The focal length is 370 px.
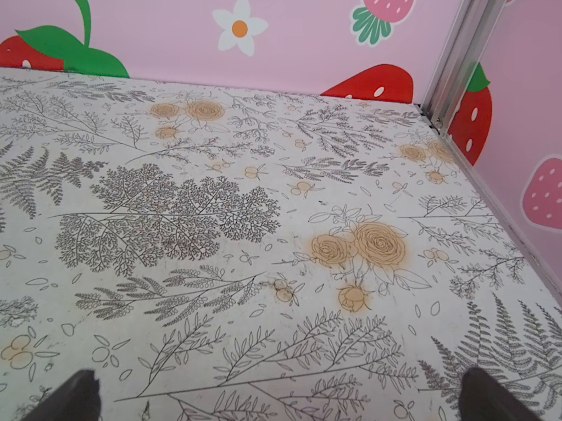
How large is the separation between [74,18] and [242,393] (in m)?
0.415

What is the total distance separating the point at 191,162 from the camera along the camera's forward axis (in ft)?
1.056

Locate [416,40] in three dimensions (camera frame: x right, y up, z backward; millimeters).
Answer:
(173, 205, -458)

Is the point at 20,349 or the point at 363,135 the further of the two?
the point at 363,135

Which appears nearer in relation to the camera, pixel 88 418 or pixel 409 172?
pixel 88 418

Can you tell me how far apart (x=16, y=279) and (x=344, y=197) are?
238 mm

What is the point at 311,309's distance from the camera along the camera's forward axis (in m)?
0.238

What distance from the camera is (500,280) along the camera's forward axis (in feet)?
0.911

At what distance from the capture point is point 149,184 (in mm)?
295

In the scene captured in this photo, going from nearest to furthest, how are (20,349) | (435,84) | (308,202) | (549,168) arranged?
(20,349) → (308,202) → (549,168) → (435,84)

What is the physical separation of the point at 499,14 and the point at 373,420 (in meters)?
0.428

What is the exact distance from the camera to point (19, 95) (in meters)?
0.356

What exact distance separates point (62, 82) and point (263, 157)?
237 millimetres

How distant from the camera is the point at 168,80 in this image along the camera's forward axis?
0.457 m

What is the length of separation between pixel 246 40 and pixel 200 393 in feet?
1.217

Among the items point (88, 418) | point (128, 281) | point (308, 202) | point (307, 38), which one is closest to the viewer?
point (88, 418)

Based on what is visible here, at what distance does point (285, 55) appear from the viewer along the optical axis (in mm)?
452

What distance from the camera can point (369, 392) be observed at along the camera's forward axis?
0.207m

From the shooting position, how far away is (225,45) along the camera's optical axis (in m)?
0.437

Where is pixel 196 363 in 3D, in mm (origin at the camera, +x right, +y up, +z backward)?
(-45, -76, -204)

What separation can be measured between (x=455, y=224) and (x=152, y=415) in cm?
25.9

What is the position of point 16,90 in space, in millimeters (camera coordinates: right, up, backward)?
(-268, 115, -364)

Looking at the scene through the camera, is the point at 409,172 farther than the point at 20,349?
Yes
